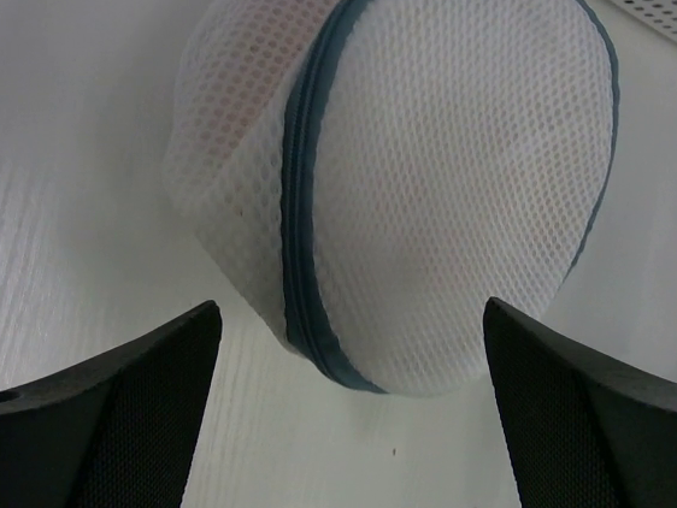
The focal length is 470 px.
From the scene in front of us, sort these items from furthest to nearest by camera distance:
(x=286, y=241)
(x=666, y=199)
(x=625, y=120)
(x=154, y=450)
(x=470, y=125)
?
(x=666, y=199) > (x=625, y=120) > (x=470, y=125) > (x=286, y=241) > (x=154, y=450)

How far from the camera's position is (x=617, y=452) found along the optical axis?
0.072 metres

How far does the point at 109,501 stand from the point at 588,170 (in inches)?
7.97

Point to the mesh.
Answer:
(241, 113)

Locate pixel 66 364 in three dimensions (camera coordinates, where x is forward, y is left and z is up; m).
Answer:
(0.182, 0.104, -0.042)

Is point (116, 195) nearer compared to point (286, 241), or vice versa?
point (286, 241)

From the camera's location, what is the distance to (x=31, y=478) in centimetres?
6.6

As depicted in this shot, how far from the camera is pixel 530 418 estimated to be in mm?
109

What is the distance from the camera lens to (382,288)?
151mm

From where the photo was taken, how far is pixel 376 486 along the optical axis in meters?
0.257

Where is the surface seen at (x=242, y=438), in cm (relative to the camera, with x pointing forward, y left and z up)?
(21.8, 4.4, -8.5)

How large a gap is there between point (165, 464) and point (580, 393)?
0.090 metres

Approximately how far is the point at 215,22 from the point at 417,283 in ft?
0.355

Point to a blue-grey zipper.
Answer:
(301, 200)

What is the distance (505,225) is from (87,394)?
163mm

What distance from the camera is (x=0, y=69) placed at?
0.163 metres

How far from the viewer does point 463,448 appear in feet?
0.930

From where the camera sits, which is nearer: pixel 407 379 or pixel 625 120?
pixel 407 379

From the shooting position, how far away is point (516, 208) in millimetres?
195
